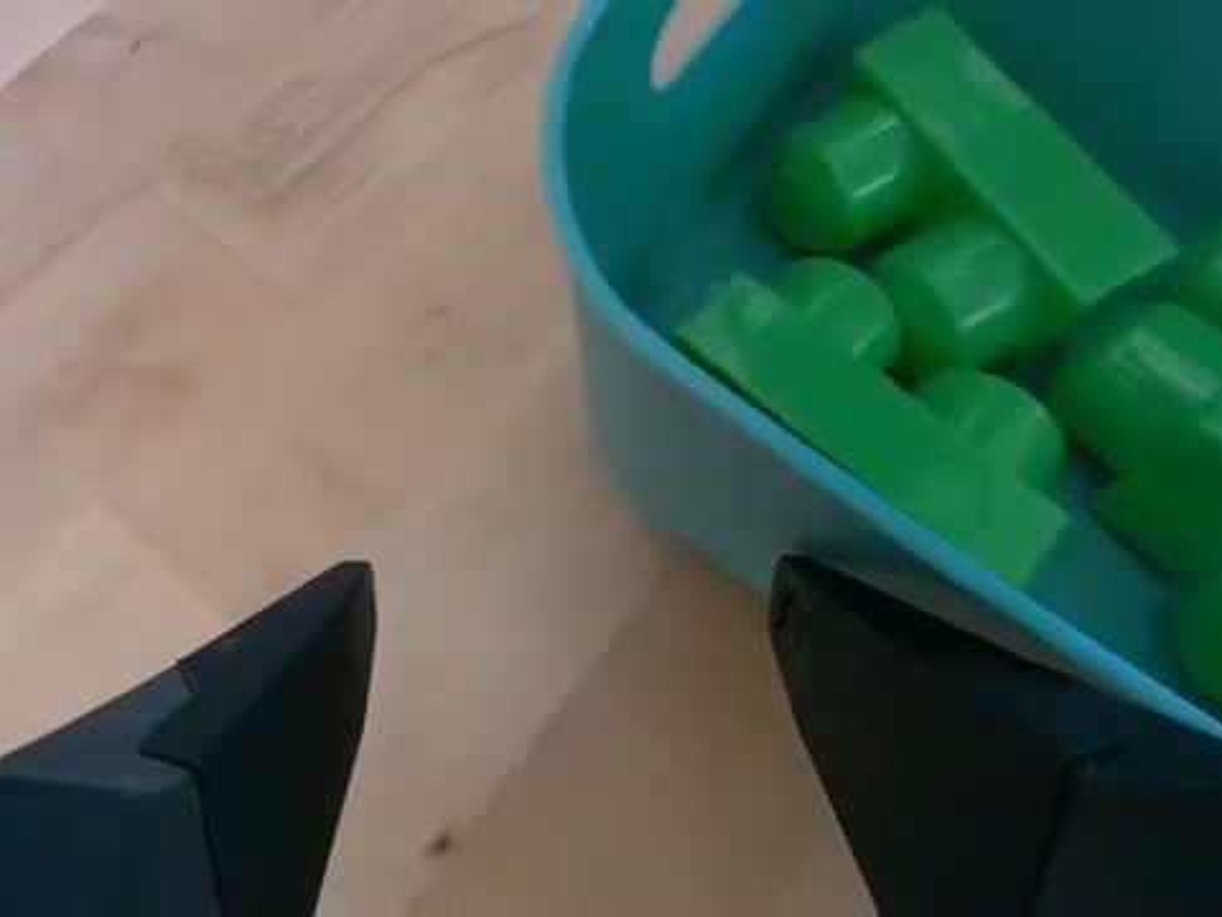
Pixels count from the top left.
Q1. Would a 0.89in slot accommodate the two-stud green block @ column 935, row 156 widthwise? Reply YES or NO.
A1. NO

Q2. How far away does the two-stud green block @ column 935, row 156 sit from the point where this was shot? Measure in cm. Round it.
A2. 14cm

